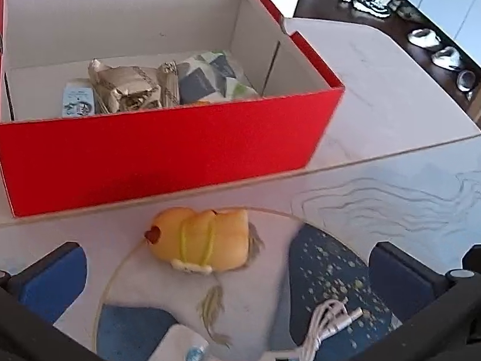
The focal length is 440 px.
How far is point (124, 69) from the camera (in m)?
0.41
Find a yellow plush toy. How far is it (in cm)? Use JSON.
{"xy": [208, 241], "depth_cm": 30.0}
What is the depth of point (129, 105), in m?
0.40
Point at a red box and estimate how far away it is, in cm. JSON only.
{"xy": [55, 24], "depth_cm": 42.2}
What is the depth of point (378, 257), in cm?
11.9
